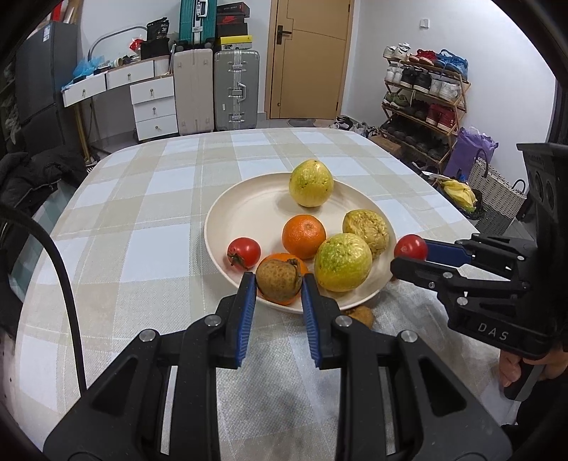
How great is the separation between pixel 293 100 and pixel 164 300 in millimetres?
2953

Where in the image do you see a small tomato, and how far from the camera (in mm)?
(244,252), 230 mm

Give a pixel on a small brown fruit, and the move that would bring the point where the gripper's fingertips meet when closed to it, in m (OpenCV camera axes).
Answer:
(279, 282), offset (0.000, -0.001, -0.012)

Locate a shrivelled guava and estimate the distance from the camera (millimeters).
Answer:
[366, 232], 238 millimeters

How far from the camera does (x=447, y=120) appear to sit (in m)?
1.280

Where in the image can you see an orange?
[283,256]

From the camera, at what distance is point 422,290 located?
0.713ft

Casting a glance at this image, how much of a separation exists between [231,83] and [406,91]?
1.733 m

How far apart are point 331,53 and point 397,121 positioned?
53.63 inches

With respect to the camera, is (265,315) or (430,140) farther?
(430,140)

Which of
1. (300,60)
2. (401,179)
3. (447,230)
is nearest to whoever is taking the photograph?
(447,230)

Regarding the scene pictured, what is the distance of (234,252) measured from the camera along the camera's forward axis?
227 millimetres

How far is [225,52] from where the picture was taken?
1535 mm

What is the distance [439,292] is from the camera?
0.416ft

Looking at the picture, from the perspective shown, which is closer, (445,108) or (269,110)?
(445,108)

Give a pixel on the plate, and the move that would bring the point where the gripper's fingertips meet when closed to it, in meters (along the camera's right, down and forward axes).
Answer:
(249,209), offset (-0.043, -0.053, 0.186)

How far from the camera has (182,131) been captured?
1959 millimetres

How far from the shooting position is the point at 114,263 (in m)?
0.227

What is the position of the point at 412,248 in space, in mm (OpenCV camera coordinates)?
(129, 25, 182)

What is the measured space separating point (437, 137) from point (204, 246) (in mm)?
2233

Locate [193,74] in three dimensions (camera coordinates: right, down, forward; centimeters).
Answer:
(-80.7, -139.8, 159.9)

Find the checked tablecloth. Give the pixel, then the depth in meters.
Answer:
(142,227), 0.283 meters

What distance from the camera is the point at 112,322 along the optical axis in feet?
0.556
